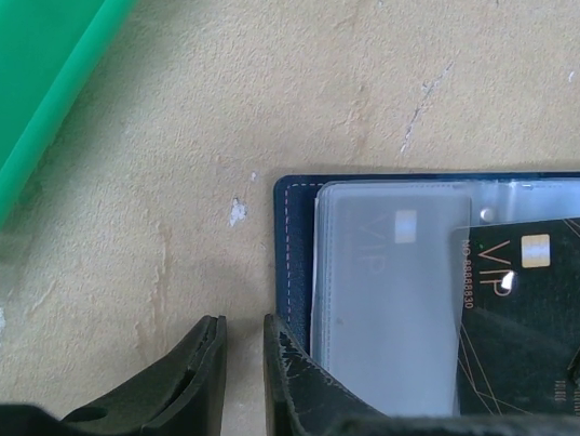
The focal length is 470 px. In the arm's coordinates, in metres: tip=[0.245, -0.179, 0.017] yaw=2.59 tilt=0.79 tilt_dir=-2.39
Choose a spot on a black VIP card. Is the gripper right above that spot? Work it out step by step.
Black VIP card: at (545, 268)
Going straight down, the gripper lands at: (239, 320)
Gap right in the picture: about 0.101 m
Gap up in the picture: about 0.017 m
Picture right, in the arm's axes = (cos(yaw), sin(yaw)) = (cos(2.59), sin(2.59)) = (-0.852, 0.524)
Picture up, in the arm's axes = (-sin(yaw), cos(yaw)) = (-0.524, -0.852)
Move = gap right * picture right + gap up * picture up = 0.101 * (-0.852, 0.524) + 0.017 * (-0.524, -0.852) = (-0.095, 0.038) m
Goal = tip + move = (0.245, -0.179) + (-0.095, 0.038) = (0.150, -0.141) m
Distance to move = sqrt((-0.095)^2 + 0.038^2) = 0.102 m
Lined up (within 0.02 m)? 0.102 >= 0.02, so no
